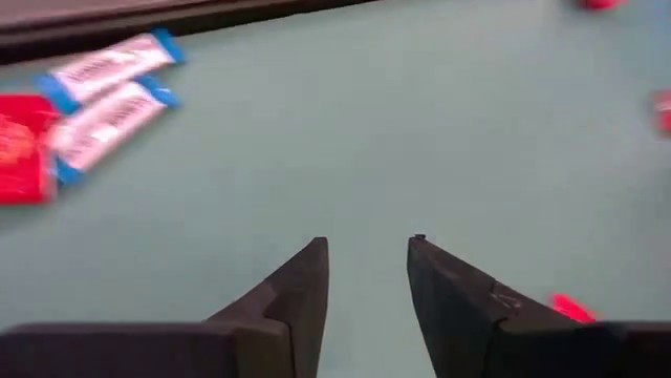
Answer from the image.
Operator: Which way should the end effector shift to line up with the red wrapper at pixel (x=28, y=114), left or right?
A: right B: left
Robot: B: left
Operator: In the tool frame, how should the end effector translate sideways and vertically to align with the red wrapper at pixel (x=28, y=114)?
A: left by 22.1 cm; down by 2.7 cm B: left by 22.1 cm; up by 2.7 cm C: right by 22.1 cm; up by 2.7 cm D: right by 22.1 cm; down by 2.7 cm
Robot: B: left by 22.1 cm; up by 2.7 cm
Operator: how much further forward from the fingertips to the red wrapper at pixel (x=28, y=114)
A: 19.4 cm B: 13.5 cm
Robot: B: 13.5 cm
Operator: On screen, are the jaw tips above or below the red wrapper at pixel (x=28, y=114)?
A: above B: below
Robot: B: below
